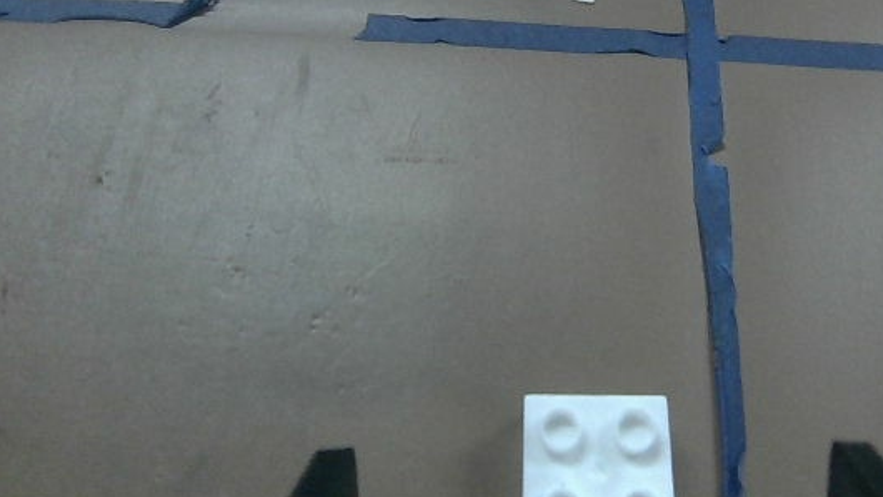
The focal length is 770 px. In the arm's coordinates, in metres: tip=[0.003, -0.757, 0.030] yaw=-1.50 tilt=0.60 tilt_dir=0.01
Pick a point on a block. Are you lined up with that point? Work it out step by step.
Block: pixel (600, 471)
Spot straight below the gripper: (588, 472)
Offset right in the image ≈ 0.002 m
Offset up in the image ≈ 0.001 m
Image right, in the arm's axes = (cos(yaw), sin(yaw)) = (cos(-1.50), sin(-1.50)) = (0.071, -0.997)
Image up, in the arm's axes = (-sin(yaw), cos(yaw)) = (0.997, 0.071)
Move = offset right × image right + offset up × image up = 0.002 × (0.071, -0.997) + 0.001 × (0.997, 0.071) = (0.001, -0.002) m
Target = tip + move = (0.003, -0.757) + (0.001, -0.002) = (0.004, -0.759) m
Distance to move = √(0.001² + (-0.002)²) = 0.002 m
Lined up (within 0.02 m)? 0.002 < 0.02, so yes
